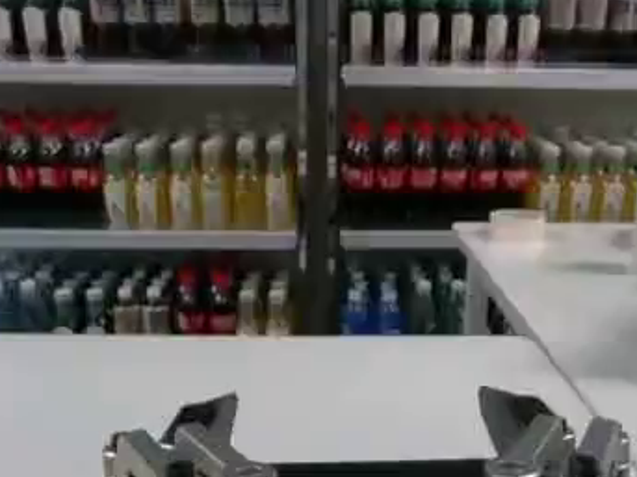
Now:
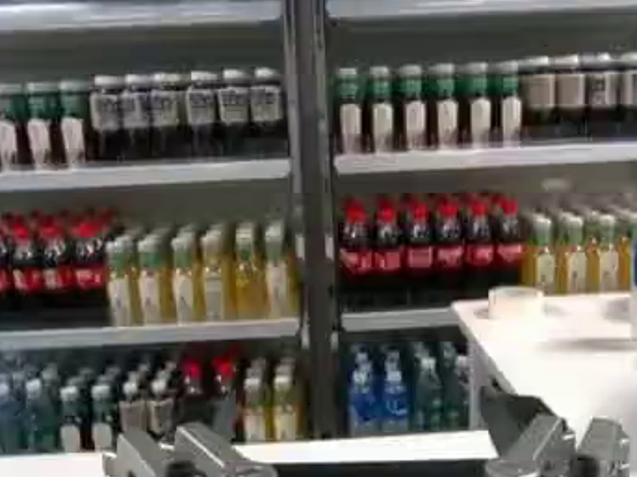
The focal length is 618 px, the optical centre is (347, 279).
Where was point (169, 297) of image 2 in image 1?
[167, 204]
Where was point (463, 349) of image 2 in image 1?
[461, 274]
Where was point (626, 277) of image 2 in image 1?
[631, 208]
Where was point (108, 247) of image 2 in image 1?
[105, 148]
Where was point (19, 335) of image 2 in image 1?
[13, 233]
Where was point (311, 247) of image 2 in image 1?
[313, 163]
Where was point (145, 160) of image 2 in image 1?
[145, 59]
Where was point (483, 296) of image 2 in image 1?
[485, 217]
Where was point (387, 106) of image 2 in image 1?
[400, 16]
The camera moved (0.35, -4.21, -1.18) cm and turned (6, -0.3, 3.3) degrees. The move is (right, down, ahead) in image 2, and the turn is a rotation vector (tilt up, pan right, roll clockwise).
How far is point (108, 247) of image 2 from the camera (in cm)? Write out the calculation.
In image 1: (105, 148)
Lens distortion: small
Corrected for the turn = (105, 148) rotated by (-6, 0.3, -3.3) degrees = (107, 228)
Parallax in y = 228 - 247 = -19 px
Pixels from centre = 228 - 279 = -51 px
Depth = (focal length × move down - pixels from centre × move ahead) / parallax = (618 × (-4.21) - (-51) × (-1.18)) / (-19) = (-2601.78 - 60.18) / (-19) = -2661.96 / (-19) = 140.1 cm
